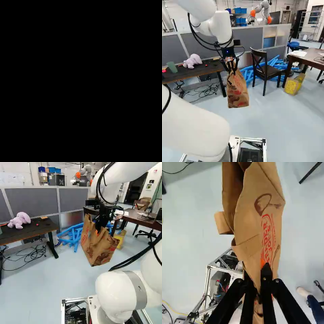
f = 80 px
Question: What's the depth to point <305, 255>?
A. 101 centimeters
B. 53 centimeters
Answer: A

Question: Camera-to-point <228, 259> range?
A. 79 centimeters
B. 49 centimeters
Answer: A

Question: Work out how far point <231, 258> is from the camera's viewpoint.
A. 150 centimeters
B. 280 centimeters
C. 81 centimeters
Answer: C

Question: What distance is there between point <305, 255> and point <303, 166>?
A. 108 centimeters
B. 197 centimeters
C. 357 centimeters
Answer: A

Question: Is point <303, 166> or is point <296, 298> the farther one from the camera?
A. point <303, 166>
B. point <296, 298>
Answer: B

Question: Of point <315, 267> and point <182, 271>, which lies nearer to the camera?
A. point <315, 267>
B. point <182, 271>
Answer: A

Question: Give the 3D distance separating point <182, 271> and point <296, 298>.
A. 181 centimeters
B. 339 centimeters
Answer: A

